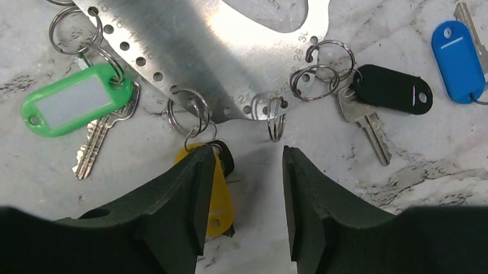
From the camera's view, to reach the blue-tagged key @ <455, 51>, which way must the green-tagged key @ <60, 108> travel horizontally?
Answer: right
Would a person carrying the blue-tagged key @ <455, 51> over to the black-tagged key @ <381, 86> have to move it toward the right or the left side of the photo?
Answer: left
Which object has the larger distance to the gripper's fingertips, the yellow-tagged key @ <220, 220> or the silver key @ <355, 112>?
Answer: silver key
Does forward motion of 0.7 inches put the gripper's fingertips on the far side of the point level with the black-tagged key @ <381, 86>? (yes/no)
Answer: no
